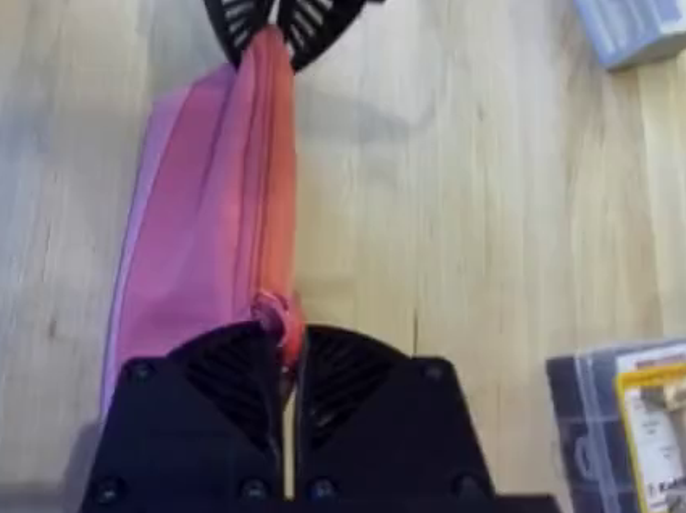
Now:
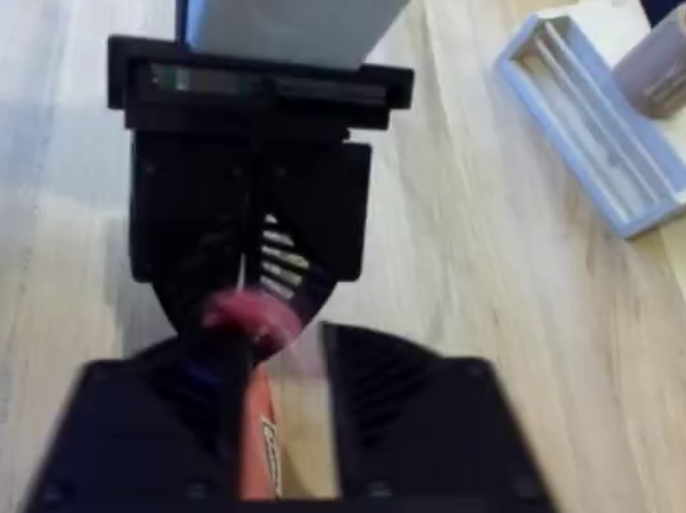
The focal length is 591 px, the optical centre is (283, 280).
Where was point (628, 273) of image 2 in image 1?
[602, 101]
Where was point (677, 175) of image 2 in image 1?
[666, 7]
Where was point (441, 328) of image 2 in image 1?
[433, 115]
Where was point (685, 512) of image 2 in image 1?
[602, 296]
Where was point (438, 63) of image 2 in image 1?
out of view
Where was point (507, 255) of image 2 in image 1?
[501, 62]
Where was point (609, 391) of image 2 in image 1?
[563, 193]
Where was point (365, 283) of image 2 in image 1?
[372, 58]
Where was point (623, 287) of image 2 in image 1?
[595, 112]
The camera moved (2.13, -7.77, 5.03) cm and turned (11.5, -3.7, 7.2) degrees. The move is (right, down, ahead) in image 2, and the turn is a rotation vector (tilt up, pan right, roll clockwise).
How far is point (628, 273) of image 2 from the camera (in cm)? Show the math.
In image 1: (602, 101)
Lens distortion: small
With the camera's turn undone = (602, 101) rotated by (-11.5, 3.7, -7.2) degrees = (619, 180)
Disparity in y = 180 − 273 = -93 px
Pixels from centre = 180 − 280 = -100 px
Depth = (focal length × move down − pixels from centre × move ahead) ÷ disparity = (591 × (-7.77) − (-100) × 5.03) ÷ (-93) = (-4592.07 − (-503)) ÷ (-93) = -4089.07 ÷ (-93) = 44.0 cm
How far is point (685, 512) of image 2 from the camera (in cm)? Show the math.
In image 1: (602, 296)
Lens distortion: small
With the camera's turn undone = (602, 296) rotated by (-11.5, 3.7, -7.2) degrees = (667, 374)
Disparity in y = 374 − 512 = -138 px
Pixels from centre = 374 − 280 = 94 px
Depth = (focal length × move down − pixels from centre × move ahead) ÷ disparity = (591 × (-7.77) − 94 × 5.03) ÷ (-138) = (-4592.07 − 472.82) ÷ (-138) = -5064.89 ÷ (-138) = 36.7 cm
